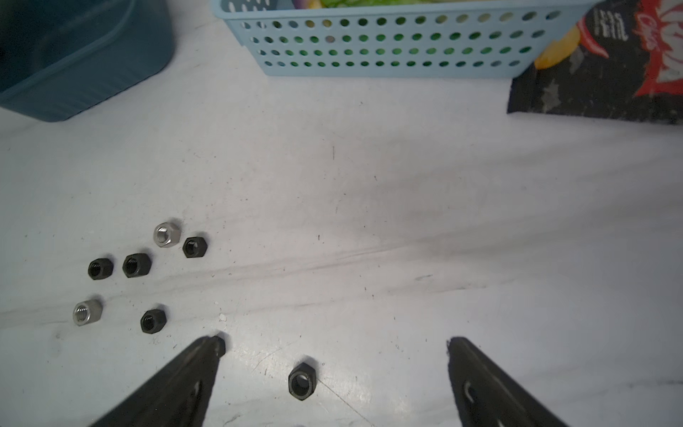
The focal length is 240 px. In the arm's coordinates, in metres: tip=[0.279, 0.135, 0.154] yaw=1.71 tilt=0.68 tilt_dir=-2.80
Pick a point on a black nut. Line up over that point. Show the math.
Black nut: pixel (302, 377)
Where the gripper would land: (356, 301)
Offset right in the picture: about -0.051 m
Offset up in the picture: about -0.066 m
Picture right, in the arm's axes = (cos(yaw), sin(yaw)) = (cos(1.71), sin(1.71)) = (-0.139, 0.990)
Picture up, in the arm's axes = (-sin(yaw), cos(yaw)) = (-0.990, -0.139)
Move = offset right * picture right + offset up * picture up = -0.051 * (-0.139, 0.990) + (-0.066) * (-0.990, -0.139) = (0.072, -0.041) m
New position = tip + move = (0.279, 0.135) + (0.072, -0.041) = (0.351, 0.094) m
Length of the move = sqrt(0.072^2 + (-0.041)^2) = 0.083 m
Lined up before the move (within 0.02 m)? 0.083 >= 0.02, so no
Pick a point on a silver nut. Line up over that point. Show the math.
Silver nut: pixel (167, 232)
Where the gripper would land: (356, 301)
Offset right in the picture: about -0.211 m
Offset up in the picture: about 0.063 m
Picture right, in the arm's axes = (cos(yaw), sin(yaw)) = (cos(1.71), sin(1.71)) = (-0.139, 0.990)
Picture up, in the arm's axes = (-sin(yaw), cos(yaw)) = (-0.990, -0.139)
Move = offset right * picture right + offset up * picture up = -0.211 * (-0.139, 0.990) + 0.063 * (-0.990, -0.139) = (-0.033, -0.218) m
New position = tip + move = (0.279, 0.135) + (-0.033, -0.218) = (0.246, -0.083) m
Length of the move = sqrt((-0.033)^2 + (-0.218)^2) = 0.220 m
Lined up before the move (within 0.02 m)? 0.220 >= 0.02, so no
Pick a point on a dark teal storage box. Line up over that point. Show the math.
Dark teal storage box: pixel (51, 72)
Where the gripper would land: (356, 301)
Offset right in the picture: about -0.313 m
Offset up in the picture: about 0.214 m
Picture right, in the arm's axes = (cos(yaw), sin(yaw)) = (cos(1.71), sin(1.71)) = (-0.139, 0.990)
Picture up, in the arm's axes = (-sin(yaw), cos(yaw)) = (-0.990, -0.139)
Move = offset right * picture right + offset up * picture up = -0.313 * (-0.139, 0.990) + 0.214 * (-0.990, -0.139) = (-0.168, -0.340) m
New position = tip + move = (0.279, 0.135) + (-0.168, -0.340) = (0.111, -0.205) m
Length of the move = sqrt((-0.168)^2 + (-0.340)^2) = 0.379 m
Lined up before the move (within 0.02 m)? 0.379 >= 0.02, so no
